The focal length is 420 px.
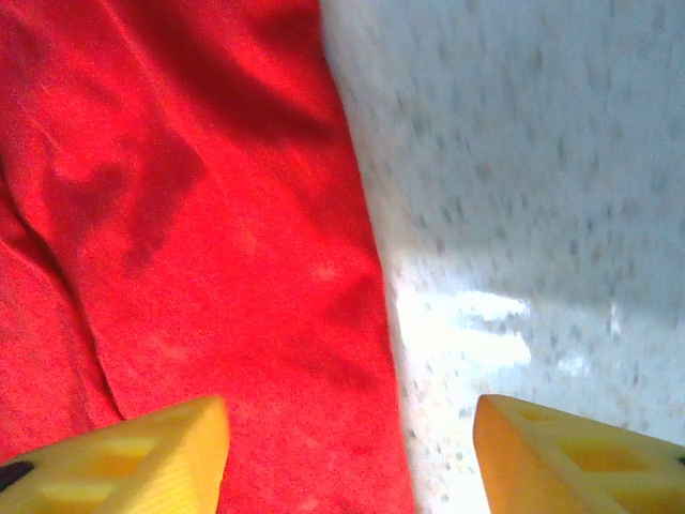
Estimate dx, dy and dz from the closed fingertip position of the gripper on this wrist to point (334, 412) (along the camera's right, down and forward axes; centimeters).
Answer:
(-0.5, 1.9, 5.6)

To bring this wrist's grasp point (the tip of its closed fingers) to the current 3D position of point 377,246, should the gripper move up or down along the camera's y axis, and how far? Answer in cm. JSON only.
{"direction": "up", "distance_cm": 3.9}

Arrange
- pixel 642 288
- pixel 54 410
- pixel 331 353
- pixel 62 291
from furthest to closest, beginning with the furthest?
pixel 54 410
pixel 62 291
pixel 331 353
pixel 642 288

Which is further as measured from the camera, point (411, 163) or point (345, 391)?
point (345, 391)

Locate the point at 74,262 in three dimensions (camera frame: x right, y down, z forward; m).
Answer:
(-0.106, 0.001, 0.163)

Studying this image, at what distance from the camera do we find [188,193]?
0.443ft

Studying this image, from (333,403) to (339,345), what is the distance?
2.4 cm

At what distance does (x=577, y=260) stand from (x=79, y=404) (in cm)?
21.3

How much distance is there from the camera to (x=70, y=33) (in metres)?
0.130

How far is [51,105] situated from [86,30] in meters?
0.030

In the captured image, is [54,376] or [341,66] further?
[54,376]

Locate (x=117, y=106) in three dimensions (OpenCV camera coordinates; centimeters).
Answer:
(-7.3, -5.0, 13.3)

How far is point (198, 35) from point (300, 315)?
88 mm

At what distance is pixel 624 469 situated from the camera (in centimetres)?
6.5

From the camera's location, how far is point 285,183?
124 millimetres

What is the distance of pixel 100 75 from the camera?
13.1 cm

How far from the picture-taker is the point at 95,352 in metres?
0.178

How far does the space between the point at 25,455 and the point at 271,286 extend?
0.264 ft

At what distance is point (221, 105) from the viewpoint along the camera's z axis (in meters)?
0.122

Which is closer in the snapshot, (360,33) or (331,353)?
(360,33)

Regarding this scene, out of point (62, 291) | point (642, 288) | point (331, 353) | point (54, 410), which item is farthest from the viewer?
point (54, 410)

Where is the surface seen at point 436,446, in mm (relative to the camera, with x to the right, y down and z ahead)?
(32, 64, 144)

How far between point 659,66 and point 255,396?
0.155 meters

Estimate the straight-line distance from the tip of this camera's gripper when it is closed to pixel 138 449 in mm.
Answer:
43

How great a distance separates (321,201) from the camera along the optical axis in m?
0.122

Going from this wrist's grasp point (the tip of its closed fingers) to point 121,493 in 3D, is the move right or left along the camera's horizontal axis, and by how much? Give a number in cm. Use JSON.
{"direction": "left", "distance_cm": 3.2}

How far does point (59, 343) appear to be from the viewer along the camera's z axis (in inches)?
7.18
